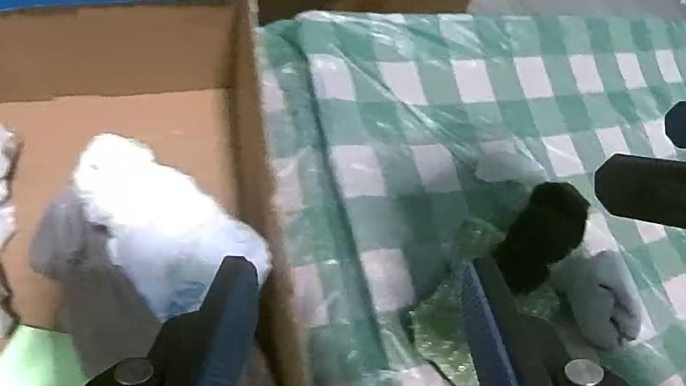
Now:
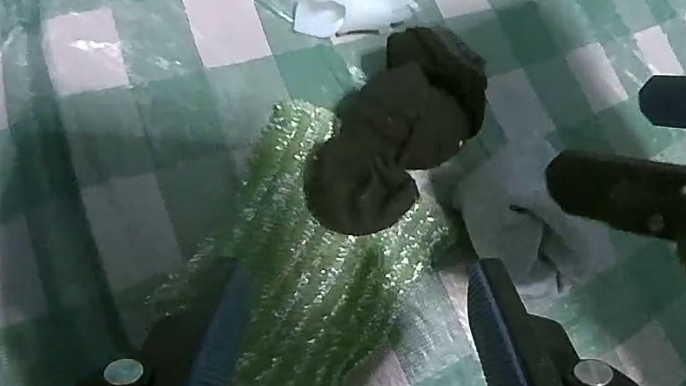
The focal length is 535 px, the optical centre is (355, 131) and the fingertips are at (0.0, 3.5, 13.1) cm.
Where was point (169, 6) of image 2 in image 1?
[403, 150]
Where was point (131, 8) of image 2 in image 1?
[383, 147]
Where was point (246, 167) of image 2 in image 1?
[453, 256]
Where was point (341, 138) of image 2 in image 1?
[506, 243]
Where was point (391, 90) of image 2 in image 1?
[534, 214]
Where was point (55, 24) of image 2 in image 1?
[338, 150]
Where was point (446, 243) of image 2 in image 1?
[555, 310]
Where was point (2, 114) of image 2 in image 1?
[298, 200]
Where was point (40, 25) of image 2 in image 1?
[326, 148]
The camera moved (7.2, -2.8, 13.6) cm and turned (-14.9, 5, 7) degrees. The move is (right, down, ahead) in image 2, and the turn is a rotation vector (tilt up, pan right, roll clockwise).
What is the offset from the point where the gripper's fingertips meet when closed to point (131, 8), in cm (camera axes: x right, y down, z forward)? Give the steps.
In image 1: (383, 147)
Lens distortion: too large to triangulate
Depth by eye ≈ 19.3 cm
Right of the camera ≈ -8.8 cm
Down from the camera ≈ -4.8 cm
From the fingertips = (right, down, depth) - fingertips = (-8.8, -4.8, 19.3) - (0.0, 3.5, 13.1) = (-8.8, -8.3, 6.2) cm
Between the fingers? no
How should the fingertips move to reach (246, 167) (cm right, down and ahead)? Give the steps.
In image 1: (453, 256)
Lens distortion: small
Corrected for the turn = (453, 256) rotated by (14.9, -5, -7) degrees = (409, 105)
Shift in x = 409 - 246 = 163 px
Pixels from centre = 409 - 355 = 54 px
Depth = (focal length × move right - pixels from centre × move ahead) / shift = (535 × 7.2 - 54 × 13.6) / 163 = (3852 - 734.4) / 163 = 3117.6 / 163 = 19.1 cm
Right of the camera = (x - centre x) × depth / focal length = (246 - 355) × 19.1 / 535 = -3.9 cm
Down from the camera = (y - centre y) × depth / focal length = (167 - 131) × 19.1 / 535 = 1.3 cm
From the fingertips = (right, down, depth) - fingertips = (-3.9, 1.3, 19.1) - (0.0, 3.5, 13.1) = (-3.9, -2.2, 6.0) cm
Between the fingers? no
